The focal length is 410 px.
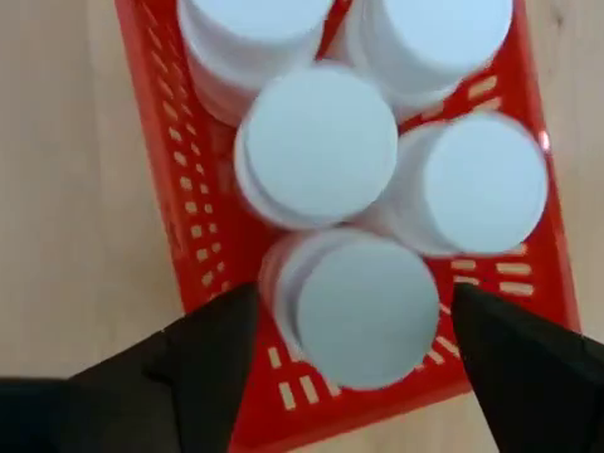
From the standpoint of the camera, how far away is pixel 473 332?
8.8 cm

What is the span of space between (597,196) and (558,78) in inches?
2.49

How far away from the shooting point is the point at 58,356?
6.09 inches

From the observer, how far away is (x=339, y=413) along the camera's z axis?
0.390 feet

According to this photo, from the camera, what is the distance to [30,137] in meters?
0.15

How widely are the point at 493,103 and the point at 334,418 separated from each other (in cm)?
11.0

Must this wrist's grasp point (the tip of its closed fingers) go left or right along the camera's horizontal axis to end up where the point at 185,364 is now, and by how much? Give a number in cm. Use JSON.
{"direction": "left", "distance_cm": 2.9}

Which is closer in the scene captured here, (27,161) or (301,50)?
(301,50)

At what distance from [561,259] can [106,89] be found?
0.17 metres

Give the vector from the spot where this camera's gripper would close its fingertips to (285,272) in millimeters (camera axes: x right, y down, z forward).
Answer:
(-16, -7, 3)

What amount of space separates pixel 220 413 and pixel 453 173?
78 mm

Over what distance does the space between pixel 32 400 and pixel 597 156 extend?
0.25m

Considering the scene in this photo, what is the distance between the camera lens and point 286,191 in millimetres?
98

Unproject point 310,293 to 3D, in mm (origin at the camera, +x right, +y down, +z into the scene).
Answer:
(2, 17, 101)

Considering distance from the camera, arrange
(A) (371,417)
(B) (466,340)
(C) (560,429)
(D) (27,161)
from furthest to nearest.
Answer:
(D) (27,161) > (A) (371,417) > (B) (466,340) > (C) (560,429)

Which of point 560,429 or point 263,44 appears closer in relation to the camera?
point 560,429

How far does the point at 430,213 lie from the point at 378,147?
0.02 metres

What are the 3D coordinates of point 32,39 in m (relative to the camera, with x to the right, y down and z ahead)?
(-0.102, -0.071, 0.154)

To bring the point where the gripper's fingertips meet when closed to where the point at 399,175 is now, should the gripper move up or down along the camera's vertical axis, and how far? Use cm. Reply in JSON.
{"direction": "up", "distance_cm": 3.4}

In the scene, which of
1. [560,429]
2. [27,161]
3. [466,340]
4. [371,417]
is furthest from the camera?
[27,161]

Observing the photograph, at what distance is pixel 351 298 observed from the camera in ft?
0.34

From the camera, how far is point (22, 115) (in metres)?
0.15

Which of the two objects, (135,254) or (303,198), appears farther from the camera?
(135,254)

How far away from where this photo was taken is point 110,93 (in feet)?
0.52

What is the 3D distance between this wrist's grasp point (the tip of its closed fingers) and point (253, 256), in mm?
57

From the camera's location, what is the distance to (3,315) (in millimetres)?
151

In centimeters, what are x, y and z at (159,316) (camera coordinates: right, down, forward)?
(-5.7, 3.6, 16.2)
